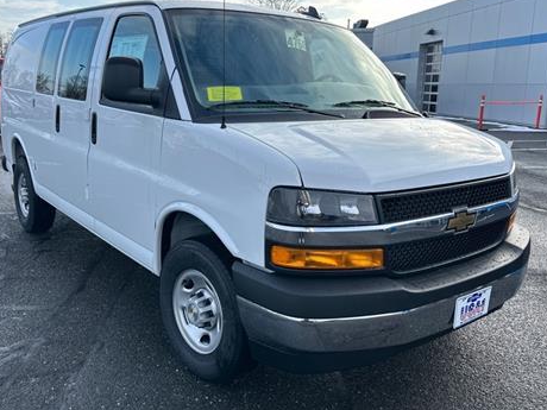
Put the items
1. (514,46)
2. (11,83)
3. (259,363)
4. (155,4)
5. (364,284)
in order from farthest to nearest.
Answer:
(514,46)
(11,83)
(155,4)
(259,363)
(364,284)

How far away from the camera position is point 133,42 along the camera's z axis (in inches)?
143

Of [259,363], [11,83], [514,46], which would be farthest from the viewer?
[514,46]

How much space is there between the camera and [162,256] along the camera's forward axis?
3394 millimetres

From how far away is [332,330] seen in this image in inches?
92.9

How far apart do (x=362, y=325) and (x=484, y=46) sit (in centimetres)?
2414

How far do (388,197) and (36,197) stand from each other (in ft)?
14.3

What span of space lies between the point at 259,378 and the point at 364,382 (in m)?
0.62

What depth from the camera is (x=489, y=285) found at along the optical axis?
9.30ft

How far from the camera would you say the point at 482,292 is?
2.80 meters

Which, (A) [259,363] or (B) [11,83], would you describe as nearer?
(A) [259,363]

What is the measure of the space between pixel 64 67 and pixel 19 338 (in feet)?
7.33

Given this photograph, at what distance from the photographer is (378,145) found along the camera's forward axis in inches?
107

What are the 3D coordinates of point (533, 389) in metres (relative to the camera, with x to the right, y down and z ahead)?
(1.51, 1.07, 3.07)

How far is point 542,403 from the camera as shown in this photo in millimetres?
2930

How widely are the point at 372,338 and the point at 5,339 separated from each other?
255 cm

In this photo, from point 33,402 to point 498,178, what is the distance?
9.22ft

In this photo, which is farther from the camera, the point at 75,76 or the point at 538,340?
the point at 75,76

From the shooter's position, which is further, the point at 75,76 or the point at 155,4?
the point at 75,76

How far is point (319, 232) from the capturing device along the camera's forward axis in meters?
2.35

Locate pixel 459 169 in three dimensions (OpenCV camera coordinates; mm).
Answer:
(954, -183, 2701)

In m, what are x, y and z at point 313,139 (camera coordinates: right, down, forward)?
(0.20, -0.33, 2.69)

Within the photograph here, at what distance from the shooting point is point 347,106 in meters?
3.47
